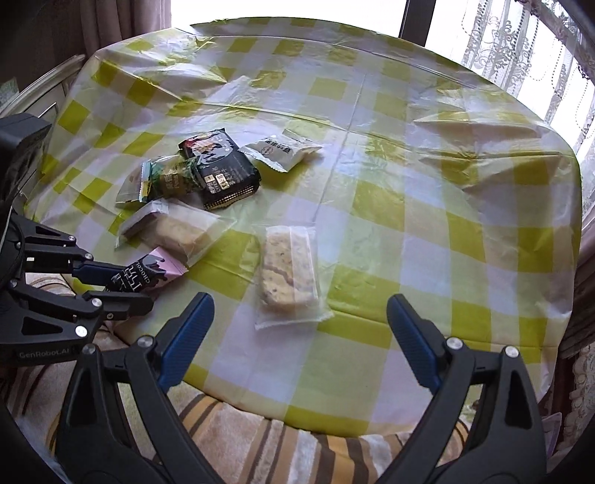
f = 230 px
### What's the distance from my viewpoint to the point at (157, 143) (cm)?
around 26.4 cm

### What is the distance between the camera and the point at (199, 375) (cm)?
around 11.9 cm

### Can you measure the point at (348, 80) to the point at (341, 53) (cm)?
around 8.9 cm

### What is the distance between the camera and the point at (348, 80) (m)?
around 0.340 m

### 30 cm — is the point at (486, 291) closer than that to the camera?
yes

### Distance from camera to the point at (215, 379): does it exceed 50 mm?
yes

